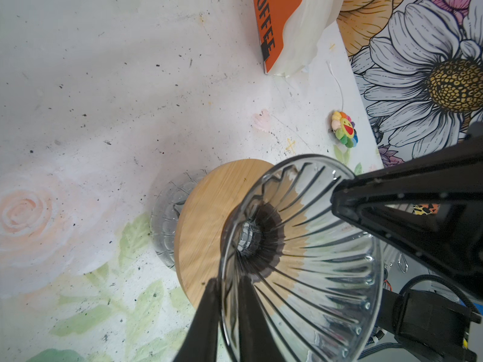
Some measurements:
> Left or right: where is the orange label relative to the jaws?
right
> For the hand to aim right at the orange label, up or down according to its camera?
up
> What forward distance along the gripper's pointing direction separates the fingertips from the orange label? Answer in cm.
28.4 centimeters
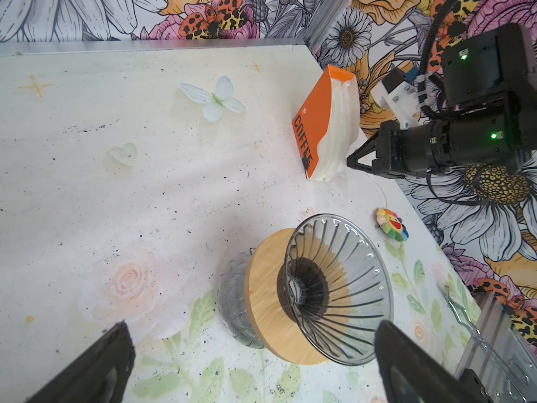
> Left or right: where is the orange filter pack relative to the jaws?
right
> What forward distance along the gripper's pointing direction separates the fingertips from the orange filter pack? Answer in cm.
34.6 centimeters
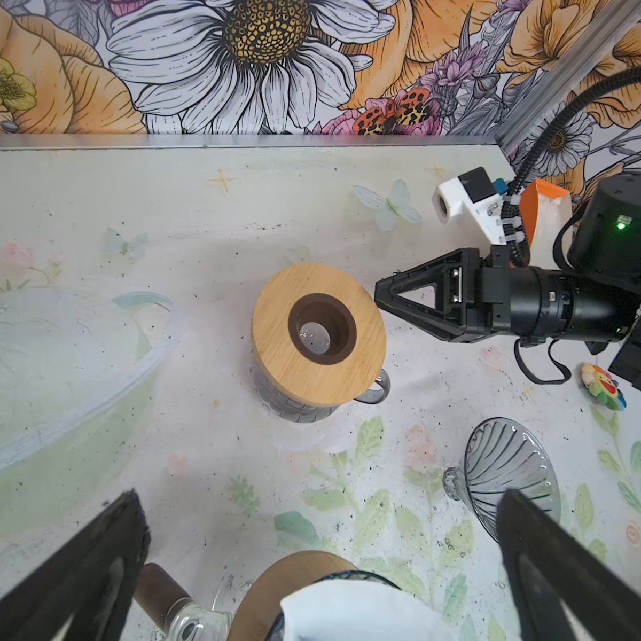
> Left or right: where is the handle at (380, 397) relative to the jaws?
right
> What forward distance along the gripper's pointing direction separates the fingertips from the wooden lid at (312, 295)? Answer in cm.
22.7 centimeters
